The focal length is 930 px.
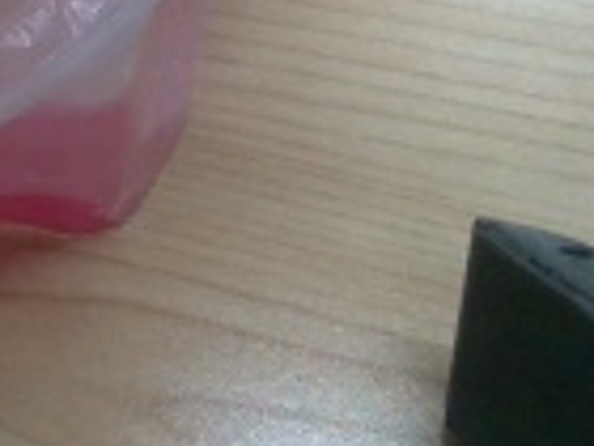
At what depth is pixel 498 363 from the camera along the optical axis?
89mm

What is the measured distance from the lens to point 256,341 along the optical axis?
11.4 centimetres

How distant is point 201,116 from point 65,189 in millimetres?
27

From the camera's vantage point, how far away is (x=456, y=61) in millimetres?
144

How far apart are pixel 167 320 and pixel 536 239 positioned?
0.147 feet

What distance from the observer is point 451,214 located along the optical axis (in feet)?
0.42

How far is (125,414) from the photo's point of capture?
0.350 ft

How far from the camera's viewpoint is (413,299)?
4.70 inches

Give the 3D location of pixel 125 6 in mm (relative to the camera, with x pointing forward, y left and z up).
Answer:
(98, 18, 23)

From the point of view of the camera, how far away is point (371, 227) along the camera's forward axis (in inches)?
4.94

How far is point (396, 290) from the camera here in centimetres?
12.0

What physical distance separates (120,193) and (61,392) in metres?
0.03

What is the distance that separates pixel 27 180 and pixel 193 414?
0.119 feet

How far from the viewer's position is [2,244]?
120 millimetres

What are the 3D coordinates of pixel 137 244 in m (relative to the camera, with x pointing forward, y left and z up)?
(0.121, 0.021, -0.003)

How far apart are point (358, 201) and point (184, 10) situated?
0.04 m

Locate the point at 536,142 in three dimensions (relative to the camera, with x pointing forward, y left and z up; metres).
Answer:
(0.136, -0.031, 0.011)
